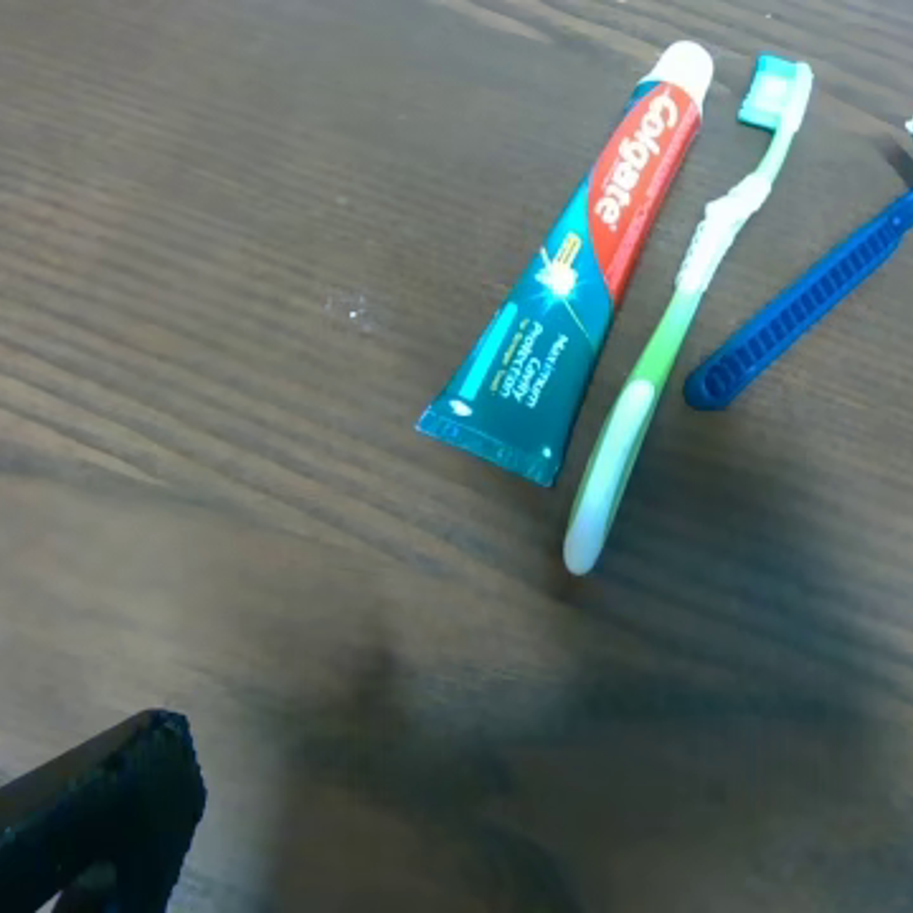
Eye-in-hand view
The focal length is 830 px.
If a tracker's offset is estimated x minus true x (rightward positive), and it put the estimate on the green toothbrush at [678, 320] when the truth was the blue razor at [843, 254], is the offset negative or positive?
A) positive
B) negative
B
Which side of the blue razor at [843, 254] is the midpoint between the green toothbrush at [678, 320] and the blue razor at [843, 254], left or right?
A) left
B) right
A
